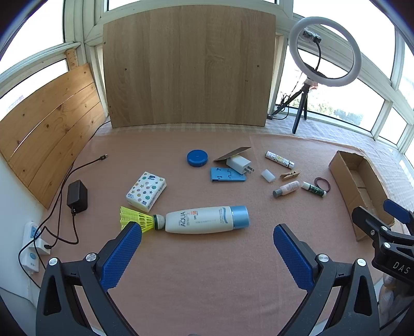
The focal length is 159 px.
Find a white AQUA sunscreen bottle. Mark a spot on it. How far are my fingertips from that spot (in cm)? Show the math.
Where the fingertips would meet: at (207, 217), depth ≈ 13.1 cm
White AQUA sunscreen bottle: at (207, 219), depth ≈ 25.4 cm
Ahead = object depth - fingertip depth = 25.4 - 13.1 = 12.3 cm
Right of the fingertips ≈ 0.0 cm
Down from the fingertips ≈ 3.6 cm
Total distance = √(ahead² + right² + down²) = √(12.3² + 0.0² + 3.6²) = 12.8 cm
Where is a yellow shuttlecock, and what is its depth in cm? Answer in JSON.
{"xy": [140, 219], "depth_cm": 23.7}
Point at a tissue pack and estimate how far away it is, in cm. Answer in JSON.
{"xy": [145, 189], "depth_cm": 28.6}
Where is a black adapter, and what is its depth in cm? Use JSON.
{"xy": [77, 197], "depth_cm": 25.3}
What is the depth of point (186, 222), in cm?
25.1
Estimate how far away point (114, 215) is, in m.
0.275
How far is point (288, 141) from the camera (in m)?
0.451
